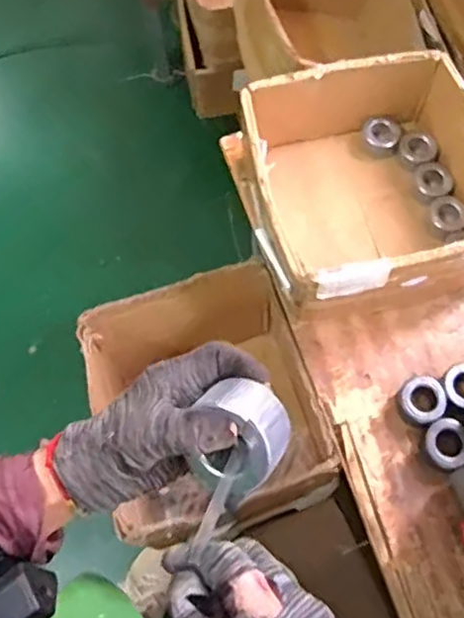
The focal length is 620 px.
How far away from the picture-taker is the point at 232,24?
4.200ft

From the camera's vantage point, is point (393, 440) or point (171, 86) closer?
point (393, 440)

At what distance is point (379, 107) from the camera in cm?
95.9

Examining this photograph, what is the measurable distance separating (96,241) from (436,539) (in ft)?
3.94

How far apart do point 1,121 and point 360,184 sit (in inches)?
50.33

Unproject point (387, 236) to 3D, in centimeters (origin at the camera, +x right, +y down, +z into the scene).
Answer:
(24.6, -11.5, 95.3)

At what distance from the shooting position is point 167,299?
942 mm

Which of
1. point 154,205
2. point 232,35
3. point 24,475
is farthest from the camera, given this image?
point 154,205

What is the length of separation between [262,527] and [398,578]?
655 mm

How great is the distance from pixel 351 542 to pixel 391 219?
2.364 feet

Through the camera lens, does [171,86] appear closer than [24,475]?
No

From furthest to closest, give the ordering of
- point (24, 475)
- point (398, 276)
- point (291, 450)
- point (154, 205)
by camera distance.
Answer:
point (154, 205), point (291, 450), point (398, 276), point (24, 475)

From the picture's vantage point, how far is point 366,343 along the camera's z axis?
2.935 feet

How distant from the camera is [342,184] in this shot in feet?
3.23

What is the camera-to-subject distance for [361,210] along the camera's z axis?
0.97 metres

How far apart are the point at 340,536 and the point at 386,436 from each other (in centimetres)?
57.7

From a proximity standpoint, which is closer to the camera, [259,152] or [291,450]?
[259,152]

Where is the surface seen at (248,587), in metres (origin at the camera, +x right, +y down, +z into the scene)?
(0.011, 0.136, 0.331)

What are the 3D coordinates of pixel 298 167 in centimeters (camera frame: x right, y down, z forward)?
(11.2, -23.5, 100.4)

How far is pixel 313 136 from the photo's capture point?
3.251ft

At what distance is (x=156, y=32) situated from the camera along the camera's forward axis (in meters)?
1.92

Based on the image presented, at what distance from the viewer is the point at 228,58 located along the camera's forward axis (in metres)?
1.36

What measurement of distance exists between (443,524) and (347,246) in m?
0.42
